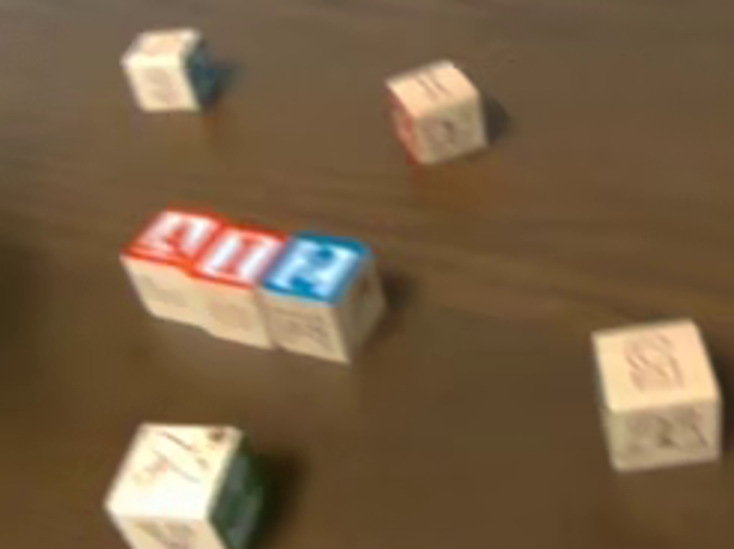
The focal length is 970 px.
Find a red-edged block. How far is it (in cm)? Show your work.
Location: (165, 249)
Endpoints: (155, 316), (182, 208)
Span in pixels = sqrt((182 - 155)^2 + (316 - 208)^2) = 111 px
True span: about 4.1 cm
Distance = focal length * true span / span in pixels = 970 * 4.1 / 111 = 35.8 cm
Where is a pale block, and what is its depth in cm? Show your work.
Location: (186, 502)
Endpoints: (112, 492), (264, 501)
Span in pixels = sqrt((264 - 112)^2 + (501 - 492)^2) = 152 px
True span: about 4.4 cm
Distance = focal length * true span / span in pixels = 970 * 4.4 / 152 = 28.1 cm
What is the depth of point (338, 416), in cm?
31.8
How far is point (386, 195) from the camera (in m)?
0.405
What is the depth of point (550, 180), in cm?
39.7
